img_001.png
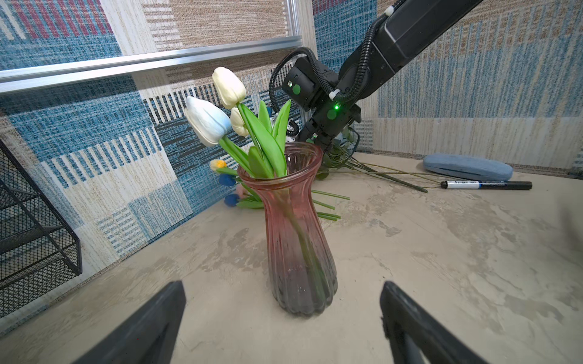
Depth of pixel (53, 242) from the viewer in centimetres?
The depth is 33.9 centimetres.
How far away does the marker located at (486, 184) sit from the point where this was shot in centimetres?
It's 43.4 centimetres away.
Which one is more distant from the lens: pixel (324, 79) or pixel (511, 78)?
Probably pixel (511, 78).
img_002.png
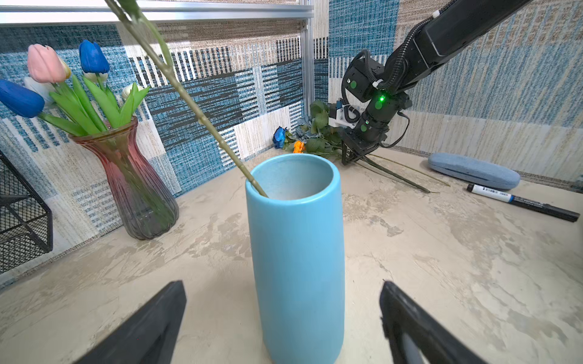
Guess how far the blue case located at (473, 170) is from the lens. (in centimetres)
Around 45.0 centimetres.
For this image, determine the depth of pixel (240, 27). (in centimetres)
Somewhere near 57.6 centimetres.
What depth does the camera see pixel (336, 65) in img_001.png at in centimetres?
71.6 centimetres.
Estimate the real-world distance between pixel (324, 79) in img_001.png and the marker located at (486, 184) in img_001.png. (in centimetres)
Just about 41.6 centimetres.
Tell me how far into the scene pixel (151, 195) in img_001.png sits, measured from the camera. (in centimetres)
That's 54.7 centimetres.
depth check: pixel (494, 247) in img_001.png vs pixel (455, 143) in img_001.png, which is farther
Pixel (455, 143) in img_001.png is deeper.
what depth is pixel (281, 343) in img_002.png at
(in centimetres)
I'd estimate 19.4 centimetres.
